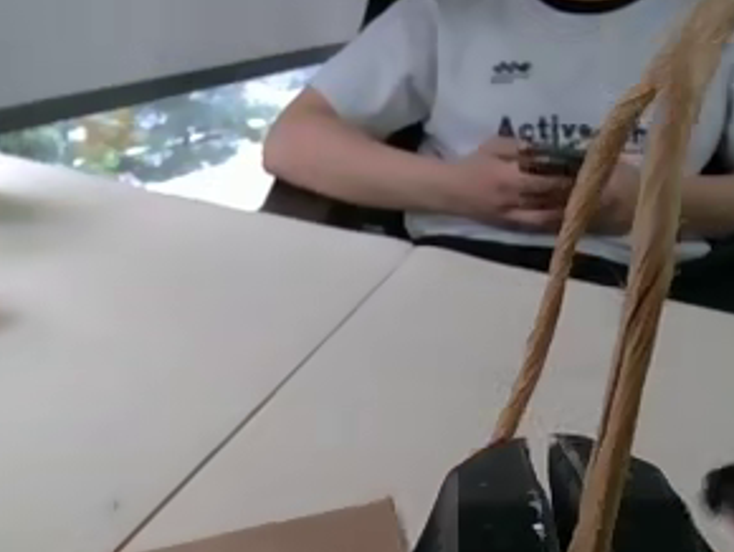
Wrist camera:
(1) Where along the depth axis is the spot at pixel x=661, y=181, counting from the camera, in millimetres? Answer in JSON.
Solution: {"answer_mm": 70}
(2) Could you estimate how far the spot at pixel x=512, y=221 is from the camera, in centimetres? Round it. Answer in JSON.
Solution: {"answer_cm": 102}
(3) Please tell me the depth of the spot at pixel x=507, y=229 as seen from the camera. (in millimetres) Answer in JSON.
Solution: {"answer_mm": 1032}
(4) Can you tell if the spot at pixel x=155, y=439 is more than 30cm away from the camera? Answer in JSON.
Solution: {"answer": true}
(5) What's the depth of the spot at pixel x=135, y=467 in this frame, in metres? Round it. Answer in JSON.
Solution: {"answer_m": 0.43}
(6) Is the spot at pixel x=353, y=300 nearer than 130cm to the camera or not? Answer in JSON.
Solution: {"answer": true}
